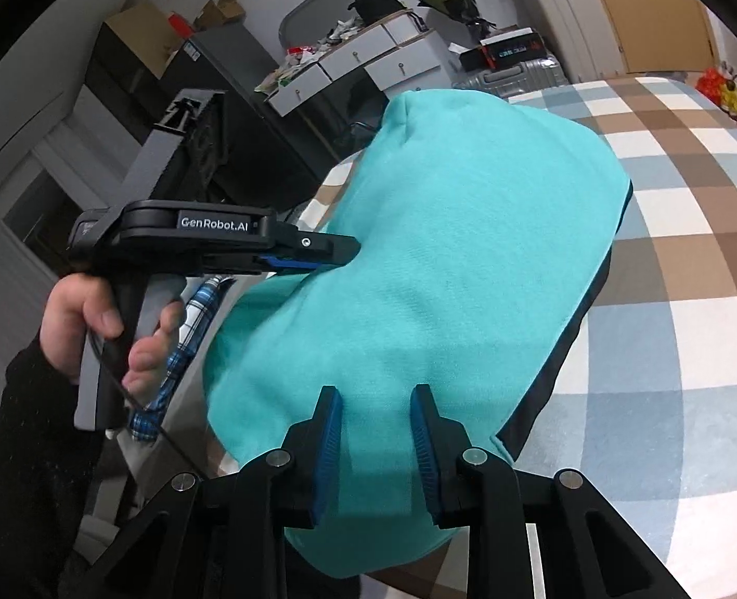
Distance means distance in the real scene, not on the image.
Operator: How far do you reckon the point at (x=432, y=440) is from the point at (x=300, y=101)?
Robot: 174.6 cm
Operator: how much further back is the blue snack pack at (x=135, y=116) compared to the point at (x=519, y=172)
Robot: I don't see any blue snack pack in this image.
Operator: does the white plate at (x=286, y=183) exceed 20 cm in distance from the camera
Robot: I can't answer that: there isn't a white plate in the photo.
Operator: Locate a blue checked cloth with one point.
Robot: (x=200, y=316)
